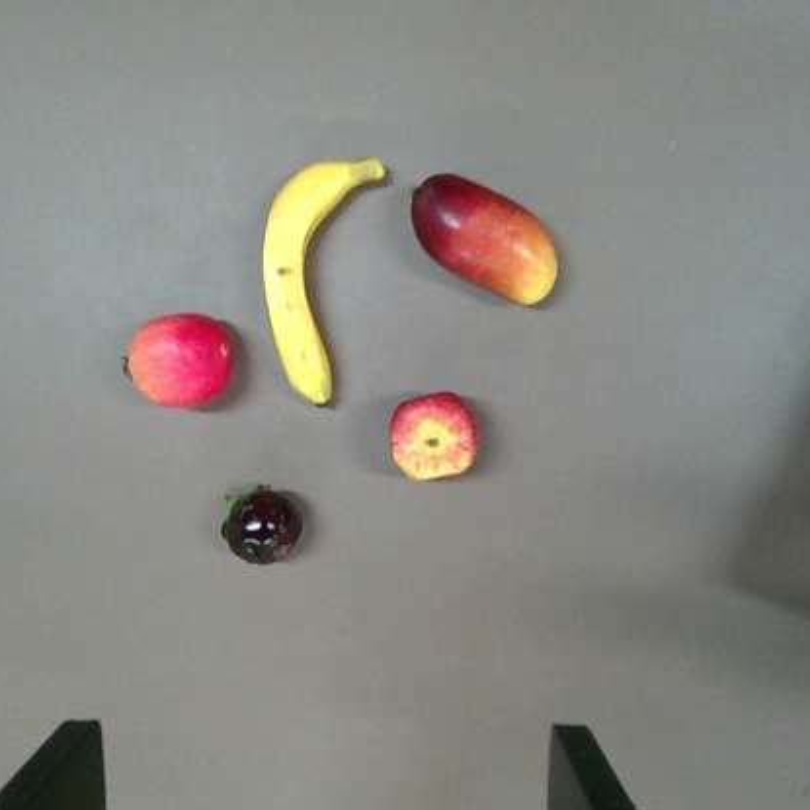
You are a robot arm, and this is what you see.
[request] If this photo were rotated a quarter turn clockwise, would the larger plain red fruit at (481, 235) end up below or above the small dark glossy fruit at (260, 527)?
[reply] below
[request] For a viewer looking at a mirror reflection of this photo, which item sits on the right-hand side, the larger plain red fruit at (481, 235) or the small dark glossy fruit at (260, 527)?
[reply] the small dark glossy fruit
